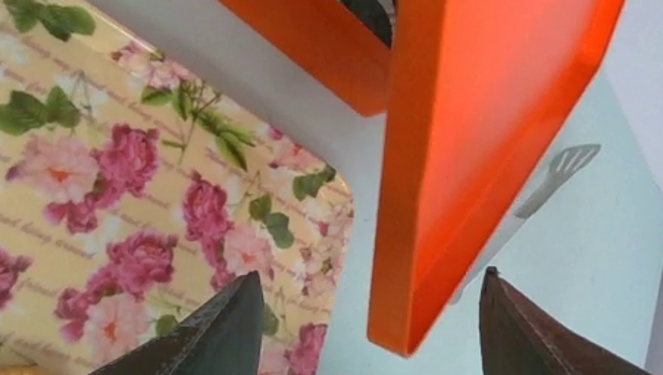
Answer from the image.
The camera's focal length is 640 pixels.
the surface at (619,153) observed depth:
75 centimeters
the surface at (353,366) depth from viewpoint:
40 centimeters
the surface at (638,294) camera distance:
74 centimeters
closest between the surface at (282,71) and the surface at (209,321):
the surface at (209,321)
the surface at (16,369) depth:
26 centimeters
camera range to the surface at (75,281):
28 centimeters
